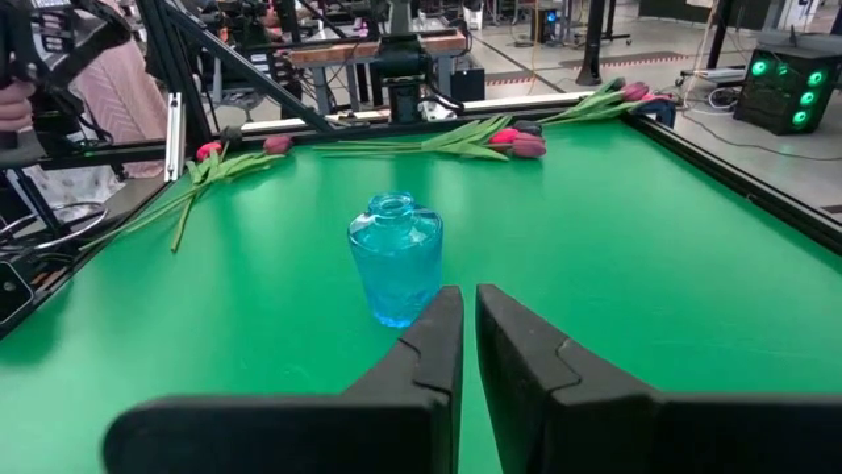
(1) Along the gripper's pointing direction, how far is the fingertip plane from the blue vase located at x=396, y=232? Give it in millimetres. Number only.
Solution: 177
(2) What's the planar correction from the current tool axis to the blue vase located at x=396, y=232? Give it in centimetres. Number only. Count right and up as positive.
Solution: -2.7, -4.6
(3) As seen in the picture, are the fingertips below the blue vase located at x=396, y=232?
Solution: yes
